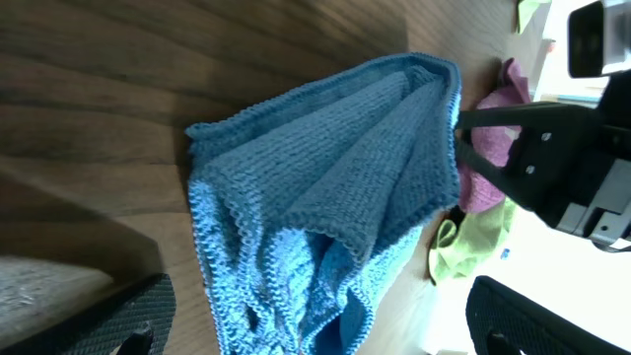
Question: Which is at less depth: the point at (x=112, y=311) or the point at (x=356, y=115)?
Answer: the point at (x=112, y=311)

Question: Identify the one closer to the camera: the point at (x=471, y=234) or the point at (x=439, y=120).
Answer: the point at (x=439, y=120)

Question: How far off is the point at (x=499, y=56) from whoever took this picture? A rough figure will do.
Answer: approx. 44 centimeters

